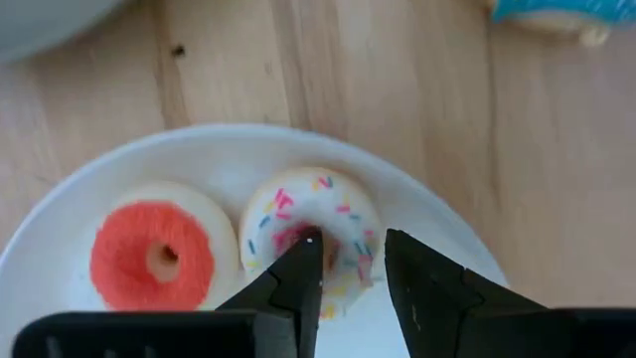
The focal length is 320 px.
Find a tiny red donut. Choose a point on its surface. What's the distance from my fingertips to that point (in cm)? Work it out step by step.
Where the fingertips would meet: pixel (350, 238), depth ~ 11.0 cm
Tiny red donut: pixel (146, 223), depth ~ 10.5 cm
Forward = object depth - fingertip depth = 10.5 - 11.0 = -0.5 cm
Right of the fingertips ~ -6.7 cm
Down from the fingertips ~ -0.6 cm
Total distance = sqrt(forward**2 + right**2 + down**2) = sqrt((-0.5)**2 + (-6.7)**2 + (-0.6)**2) = 6.7 cm
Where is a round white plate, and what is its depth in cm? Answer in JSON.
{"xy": [220, 158], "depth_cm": 11.4}
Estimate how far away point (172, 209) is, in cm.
10.5
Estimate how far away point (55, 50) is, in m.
0.126
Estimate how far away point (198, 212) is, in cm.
11.1
